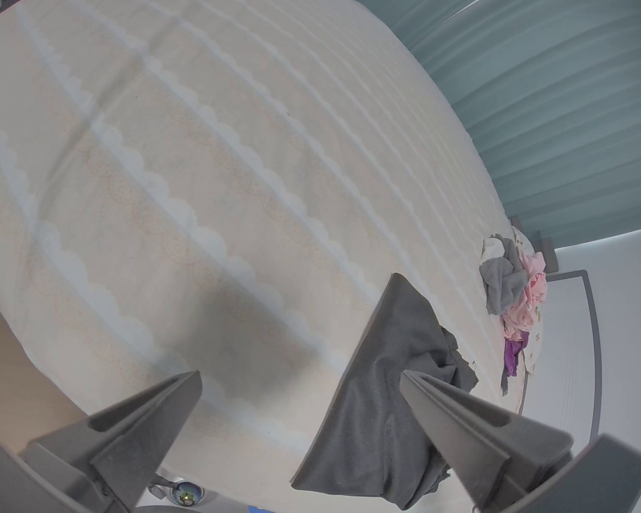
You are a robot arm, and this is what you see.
Is the point at (451, 190) nearer the camera than the point at (356, 121) is?
Answer: no
Is the point at (347, 374) at less than 40 cm from the camera?
Answer: yes
From the camera's point of view, which is nearer: the point at (158, 187) or the point at (113, 262)? Answer in a sentence.
Answer: I'd say the point at (113, 262).
